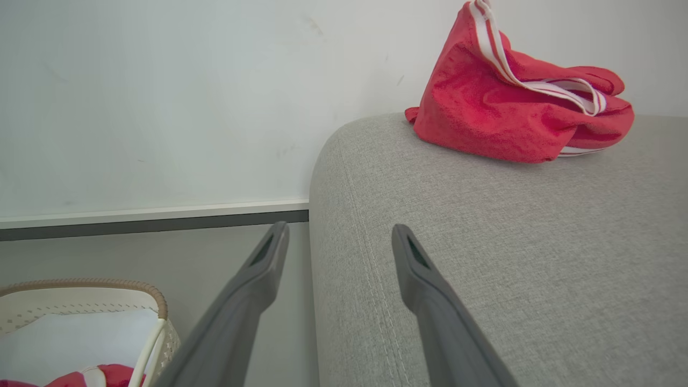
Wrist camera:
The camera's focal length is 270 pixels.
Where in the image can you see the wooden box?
I don't see a wooden box.
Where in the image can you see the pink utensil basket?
I can't answer that: there isn't a pink utensil basket in the photo.
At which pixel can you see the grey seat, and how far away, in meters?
x=484, y=242, 0.188 m
